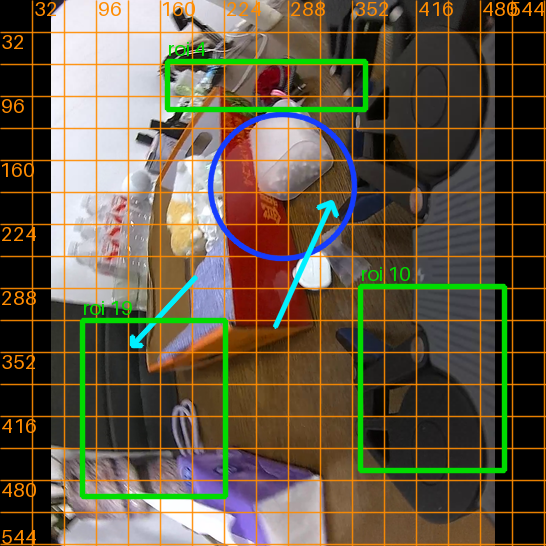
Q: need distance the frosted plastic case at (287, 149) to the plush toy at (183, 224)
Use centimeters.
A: around 17.5 centimeters
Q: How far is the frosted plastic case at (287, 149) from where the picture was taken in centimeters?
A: around 18.2 centimeters
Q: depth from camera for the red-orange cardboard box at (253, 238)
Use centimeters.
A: around 17.9 centimeters
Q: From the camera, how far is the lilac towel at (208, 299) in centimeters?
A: around 24.0 centimeters
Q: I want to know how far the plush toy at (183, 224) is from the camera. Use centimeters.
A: around 29.8 centimeters
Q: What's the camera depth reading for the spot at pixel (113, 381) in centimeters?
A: around 32.6 centimeters
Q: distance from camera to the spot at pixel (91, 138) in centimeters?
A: around 53.0 centimeters
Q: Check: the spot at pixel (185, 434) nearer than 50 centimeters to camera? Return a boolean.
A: true
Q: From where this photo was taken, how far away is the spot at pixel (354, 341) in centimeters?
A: around 11.7 centimeters
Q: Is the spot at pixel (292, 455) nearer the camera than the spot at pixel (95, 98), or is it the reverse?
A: the spot at pixel (292, 455)
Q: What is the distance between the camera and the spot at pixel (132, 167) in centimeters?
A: around 61.4 centimeters
